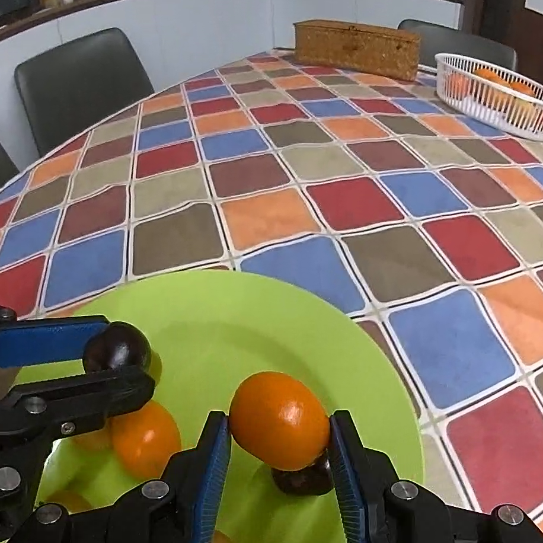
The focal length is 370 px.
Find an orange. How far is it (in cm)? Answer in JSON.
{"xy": [278, 421], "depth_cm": 10.9}
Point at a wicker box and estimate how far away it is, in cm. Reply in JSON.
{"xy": [386, 51], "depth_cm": 54.3}
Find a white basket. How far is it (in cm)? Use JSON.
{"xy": [525, 115], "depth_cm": 41.9}
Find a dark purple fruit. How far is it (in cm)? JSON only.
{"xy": [120, 345], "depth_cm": 13.2}
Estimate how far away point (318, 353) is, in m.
0.188
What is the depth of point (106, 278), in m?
0.248
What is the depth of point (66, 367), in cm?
18.2
